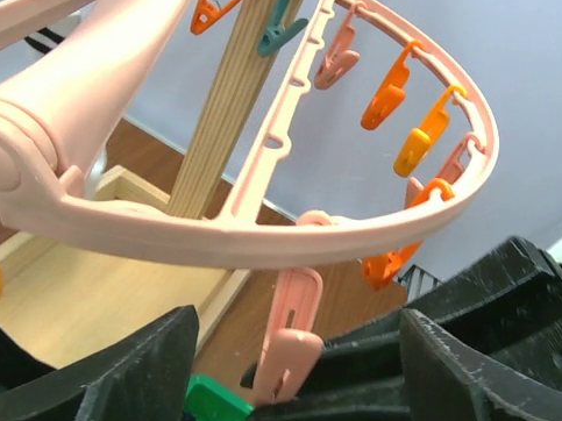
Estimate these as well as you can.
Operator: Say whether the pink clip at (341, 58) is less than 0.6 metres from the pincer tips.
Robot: Yep
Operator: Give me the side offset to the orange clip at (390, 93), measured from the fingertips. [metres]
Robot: 0.060 metres to the right
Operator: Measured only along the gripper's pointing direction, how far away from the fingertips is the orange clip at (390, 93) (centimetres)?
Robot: Approximately 22.1 centimetres
